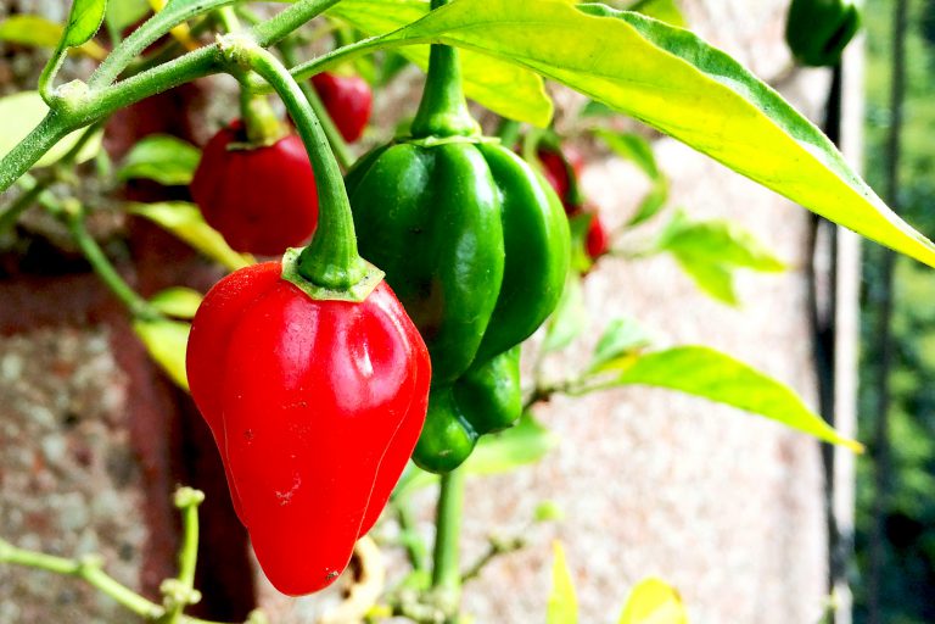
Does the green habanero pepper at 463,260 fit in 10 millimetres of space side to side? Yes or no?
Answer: No.
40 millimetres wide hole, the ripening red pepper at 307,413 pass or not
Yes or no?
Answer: Yes.
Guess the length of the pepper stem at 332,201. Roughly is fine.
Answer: 39 millimetres.
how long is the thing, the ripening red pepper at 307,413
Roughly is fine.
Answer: 44 millimetres.
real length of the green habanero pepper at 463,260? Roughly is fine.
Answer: 74 millimetres.
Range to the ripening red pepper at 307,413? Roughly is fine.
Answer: 186 millimetres.
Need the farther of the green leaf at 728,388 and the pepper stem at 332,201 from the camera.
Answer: The green leaf.
